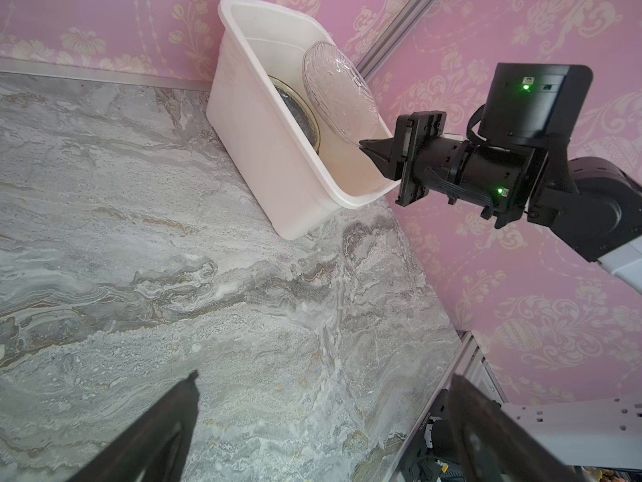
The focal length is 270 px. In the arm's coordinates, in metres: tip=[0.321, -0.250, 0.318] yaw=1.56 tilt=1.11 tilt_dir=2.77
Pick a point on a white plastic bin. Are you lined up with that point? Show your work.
White plastic bin: at (300, 184)
Where the gripper would land if lowered vertically: (164, 402)
Gap right in the image ≈ 0.088 m
Gap up in the image ≈ 0.252 m
Image right, in the arm's axes = (cos(yaw), sin(yaw)) = (cos(1.56), sin(1.56)) = (0.011, 1.000)
Image up, in the arm's axes = (-sin(yaw), cos(yaw)) = (-1.000, 0.011)
Move = gap right · image right + gap up · image up = 0.088 · (0.011, 1.000) + 0.252 · (-1.000, 0.011) = (-0.251, 0.091) m
Target = tip + move = (0.321, -0.250) + (-0.251, 0.091) = (0.070, -0.159) m
Length of the move = √((-0.251)² + 0.091²) = 0.267 m
Lined up (within 0.02 m)? 0.267 ≥ 0.02, so no
